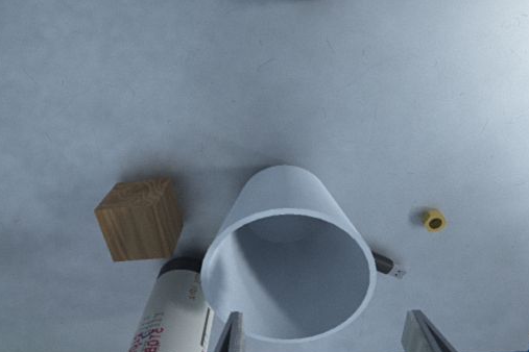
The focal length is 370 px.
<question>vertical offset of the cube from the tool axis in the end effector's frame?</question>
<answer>Up 4 mm</answer>
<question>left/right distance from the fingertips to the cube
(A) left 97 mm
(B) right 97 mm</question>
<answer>A</answer>
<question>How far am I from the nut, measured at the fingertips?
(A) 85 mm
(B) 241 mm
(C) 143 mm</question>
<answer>C</answer>
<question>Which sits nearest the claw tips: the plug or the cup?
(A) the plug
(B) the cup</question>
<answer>B</answer>
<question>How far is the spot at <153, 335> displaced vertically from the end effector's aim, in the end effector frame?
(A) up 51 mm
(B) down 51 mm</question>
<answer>B</answer>
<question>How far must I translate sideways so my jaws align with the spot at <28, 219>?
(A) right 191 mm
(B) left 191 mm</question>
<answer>B</answer>
